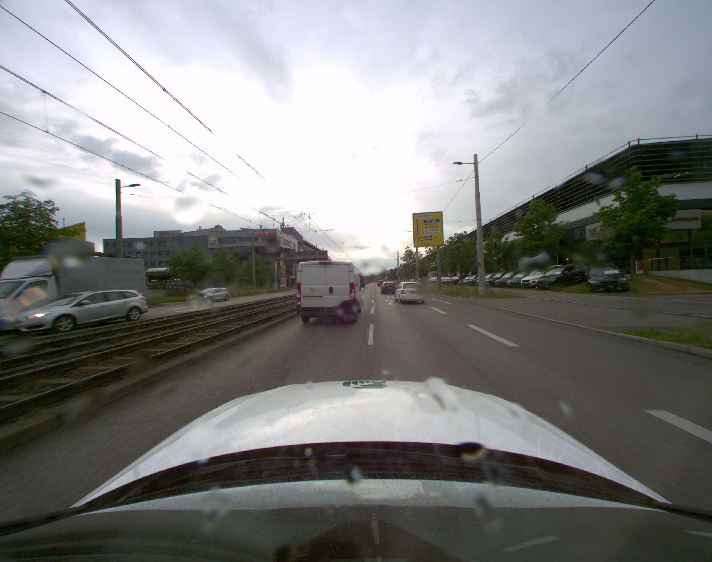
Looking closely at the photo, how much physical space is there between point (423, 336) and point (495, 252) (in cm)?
3542

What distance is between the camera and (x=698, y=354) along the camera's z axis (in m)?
5.23

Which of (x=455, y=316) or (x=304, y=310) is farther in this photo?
(x=455, y=316)

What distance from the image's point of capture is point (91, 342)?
22.8 ft

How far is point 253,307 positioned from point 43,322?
8290mm

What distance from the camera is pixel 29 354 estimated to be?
5.72 metres

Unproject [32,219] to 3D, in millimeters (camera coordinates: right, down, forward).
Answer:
(-22649, -4045, 18374)

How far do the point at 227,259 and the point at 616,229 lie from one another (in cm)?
4642

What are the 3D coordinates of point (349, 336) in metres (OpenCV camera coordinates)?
(-0.30, 1.51, 7.17)

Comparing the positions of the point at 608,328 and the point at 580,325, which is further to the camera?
the point at 580,325

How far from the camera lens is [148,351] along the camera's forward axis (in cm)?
629

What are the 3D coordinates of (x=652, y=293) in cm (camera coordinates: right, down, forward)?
(1646, 77, 1504)

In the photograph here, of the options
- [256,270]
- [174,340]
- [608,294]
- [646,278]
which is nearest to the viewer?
[174,340]

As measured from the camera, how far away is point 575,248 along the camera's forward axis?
5624 centimetres

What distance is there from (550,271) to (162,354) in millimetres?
25908

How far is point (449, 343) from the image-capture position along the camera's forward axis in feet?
21.0

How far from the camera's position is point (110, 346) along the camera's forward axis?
21.4 ft

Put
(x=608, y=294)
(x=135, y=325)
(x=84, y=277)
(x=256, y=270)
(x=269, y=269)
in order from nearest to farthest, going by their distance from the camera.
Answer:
(x=135, y=325)
(x=84, y=277)
(x=608, y=294)
(x=256, y=270)
(x=269, y=269)

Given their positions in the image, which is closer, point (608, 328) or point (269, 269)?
point (608, 328)

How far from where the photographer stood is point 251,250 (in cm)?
5065

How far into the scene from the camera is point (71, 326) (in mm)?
9766

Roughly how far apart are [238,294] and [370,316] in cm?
3465

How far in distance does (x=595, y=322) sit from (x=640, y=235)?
1398 centimetres
